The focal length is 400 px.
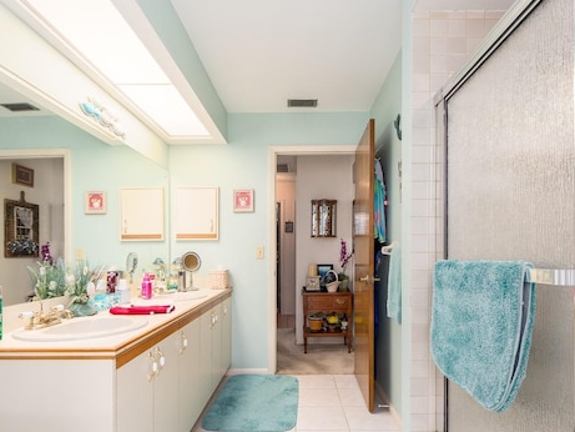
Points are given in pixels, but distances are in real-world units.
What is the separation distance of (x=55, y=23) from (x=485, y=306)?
200cm

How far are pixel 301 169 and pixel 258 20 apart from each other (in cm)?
266

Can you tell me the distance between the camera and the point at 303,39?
7.63 ft

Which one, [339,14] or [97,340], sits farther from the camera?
[339,14]

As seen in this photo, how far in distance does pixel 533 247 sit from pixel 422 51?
3.24 feet

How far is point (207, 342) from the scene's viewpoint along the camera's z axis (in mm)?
2702

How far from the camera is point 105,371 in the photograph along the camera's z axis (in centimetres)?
135

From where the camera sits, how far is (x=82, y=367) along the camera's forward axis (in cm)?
135

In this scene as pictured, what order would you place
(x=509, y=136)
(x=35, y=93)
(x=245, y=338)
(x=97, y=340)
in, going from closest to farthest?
(x=509, y=136)
(x=97, y=340)
(x=35, y=93)
(x=245, y=338)

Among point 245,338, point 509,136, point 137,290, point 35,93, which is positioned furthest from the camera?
point 245,338

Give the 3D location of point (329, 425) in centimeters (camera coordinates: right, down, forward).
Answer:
(28, 135, 258)

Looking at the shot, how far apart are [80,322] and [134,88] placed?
4.70 ft

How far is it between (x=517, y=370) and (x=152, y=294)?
2.56 meters

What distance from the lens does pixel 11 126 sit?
1.71 meters

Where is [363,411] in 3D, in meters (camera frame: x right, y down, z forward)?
(0.54, 1.37, 2.80)

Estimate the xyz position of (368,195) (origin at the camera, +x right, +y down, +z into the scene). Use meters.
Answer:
(0.58, -0.15, 2.83)

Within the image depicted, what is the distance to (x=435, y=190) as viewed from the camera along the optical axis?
1.65m

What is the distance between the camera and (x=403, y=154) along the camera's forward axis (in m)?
1.80

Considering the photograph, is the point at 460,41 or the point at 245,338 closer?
the point at 460,41

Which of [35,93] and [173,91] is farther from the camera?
[173,91]

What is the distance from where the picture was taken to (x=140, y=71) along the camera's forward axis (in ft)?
7.29

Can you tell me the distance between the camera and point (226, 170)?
3.64 metres

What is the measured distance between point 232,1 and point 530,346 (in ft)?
6.25
